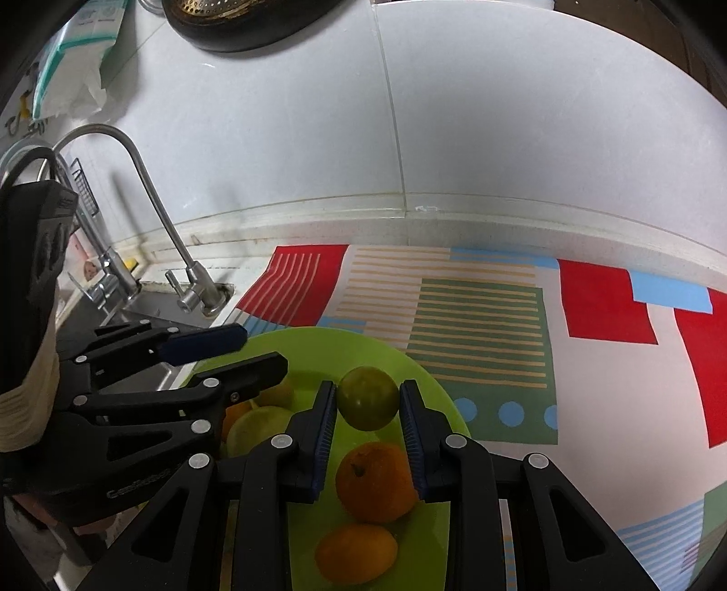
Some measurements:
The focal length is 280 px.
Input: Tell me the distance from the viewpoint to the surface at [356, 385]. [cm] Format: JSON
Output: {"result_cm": 10.6}
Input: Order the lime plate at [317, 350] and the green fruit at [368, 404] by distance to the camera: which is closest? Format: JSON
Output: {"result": "green fruit"}
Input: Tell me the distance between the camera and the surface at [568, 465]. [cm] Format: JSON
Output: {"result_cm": 11.3}
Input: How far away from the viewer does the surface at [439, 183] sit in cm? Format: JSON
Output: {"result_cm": 22.7}
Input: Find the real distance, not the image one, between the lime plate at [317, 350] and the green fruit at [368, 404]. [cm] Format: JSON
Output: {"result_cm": 9.3}
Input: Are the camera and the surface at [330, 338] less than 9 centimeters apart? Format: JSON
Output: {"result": false}
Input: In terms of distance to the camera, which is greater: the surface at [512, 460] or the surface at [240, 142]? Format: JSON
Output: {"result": "surface at [240, 142]"}
